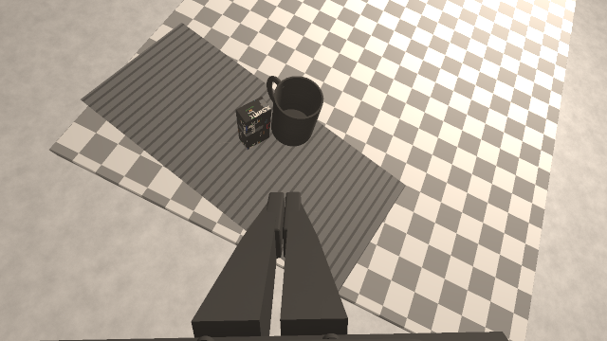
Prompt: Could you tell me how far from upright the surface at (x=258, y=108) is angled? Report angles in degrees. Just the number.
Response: 89

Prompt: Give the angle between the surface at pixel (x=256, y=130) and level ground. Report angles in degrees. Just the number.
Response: 90

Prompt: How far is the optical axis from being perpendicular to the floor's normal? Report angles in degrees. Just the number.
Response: 68

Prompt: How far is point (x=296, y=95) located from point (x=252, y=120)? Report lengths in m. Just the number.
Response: 0.118

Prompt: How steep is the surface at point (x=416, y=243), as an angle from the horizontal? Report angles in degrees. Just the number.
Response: 0

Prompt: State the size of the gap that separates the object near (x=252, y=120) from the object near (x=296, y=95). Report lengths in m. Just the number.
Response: 0.010

